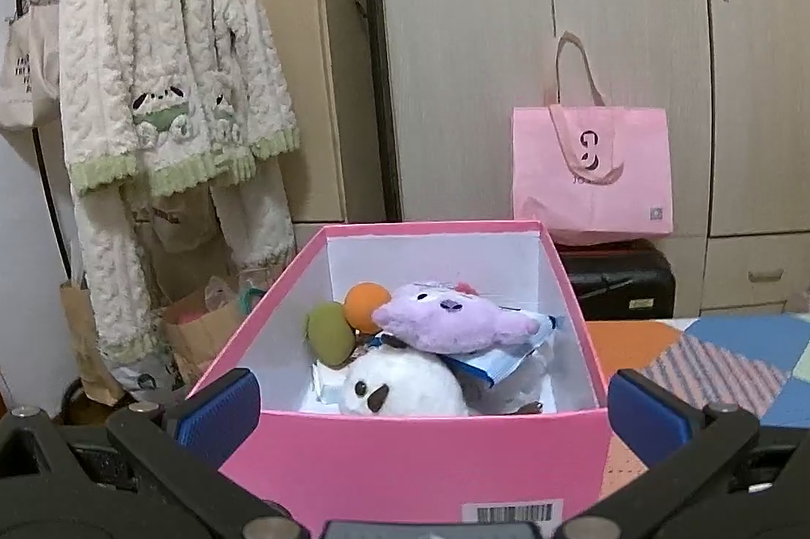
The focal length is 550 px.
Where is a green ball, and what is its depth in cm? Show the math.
Pixel: (328, 332)
Opposite edges: (308, 347), (350, 326)
Size in pixels = √((350 - 308)² + (347 - 326)²) = 47 px
Real size ≈ 3.8 cm
Depth = focal length · real size / size in pixels = 550 · 3.8 / 47 = 44.5 cm
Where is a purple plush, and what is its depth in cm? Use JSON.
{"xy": [451, 316], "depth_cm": 34.7}
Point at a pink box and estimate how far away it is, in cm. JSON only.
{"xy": [413, 464], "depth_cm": 23.3}
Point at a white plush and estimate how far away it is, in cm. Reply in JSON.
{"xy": [399, 384], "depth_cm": 33.6}
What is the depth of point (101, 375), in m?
1.263
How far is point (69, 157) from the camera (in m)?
0.742
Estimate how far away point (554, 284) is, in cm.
40.7
